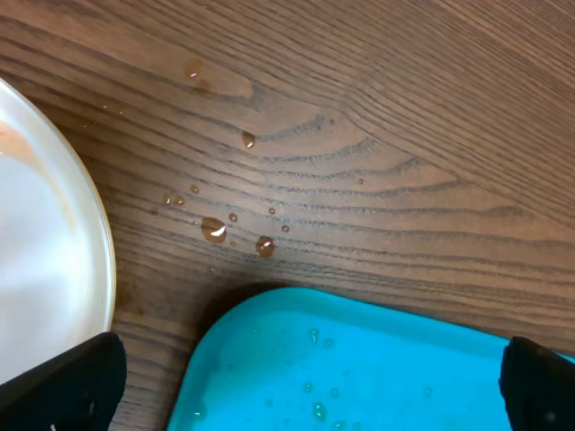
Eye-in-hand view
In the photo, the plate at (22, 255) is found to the left of the gripper.
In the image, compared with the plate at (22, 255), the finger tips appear lower.
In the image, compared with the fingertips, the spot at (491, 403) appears lower.
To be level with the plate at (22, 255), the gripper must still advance 63mm.
